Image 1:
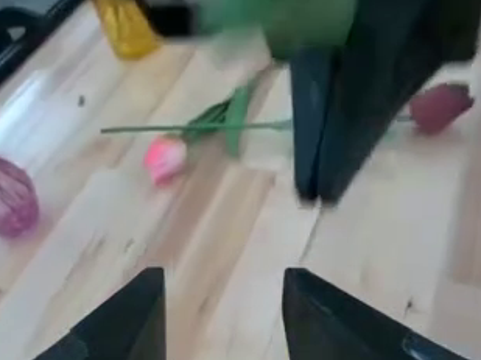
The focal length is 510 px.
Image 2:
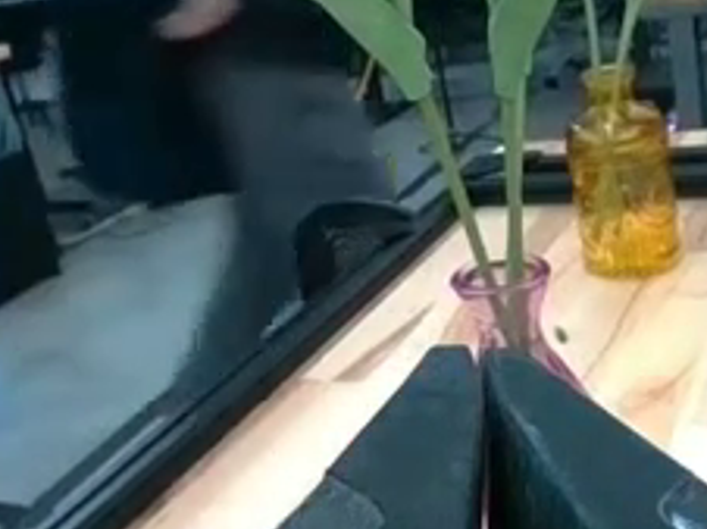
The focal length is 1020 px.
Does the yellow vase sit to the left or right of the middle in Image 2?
right
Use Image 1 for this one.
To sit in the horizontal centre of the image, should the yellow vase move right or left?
right
